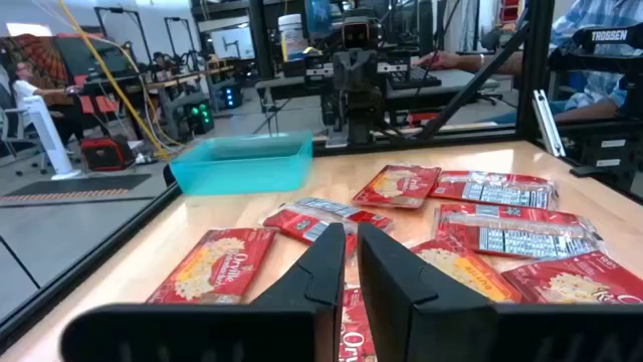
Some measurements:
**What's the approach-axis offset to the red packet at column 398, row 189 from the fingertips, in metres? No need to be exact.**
about 0.39 m

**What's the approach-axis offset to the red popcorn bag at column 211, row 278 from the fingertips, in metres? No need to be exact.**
about 0.21 m

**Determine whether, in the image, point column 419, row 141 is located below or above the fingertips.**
above

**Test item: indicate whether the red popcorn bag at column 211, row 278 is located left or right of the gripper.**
left

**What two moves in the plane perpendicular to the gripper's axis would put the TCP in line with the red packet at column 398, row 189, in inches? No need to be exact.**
4 in to the right, 5 in down

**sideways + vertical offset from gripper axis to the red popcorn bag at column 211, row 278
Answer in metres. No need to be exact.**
0.14 m to the left, 0.17 m down

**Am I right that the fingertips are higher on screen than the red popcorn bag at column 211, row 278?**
yes

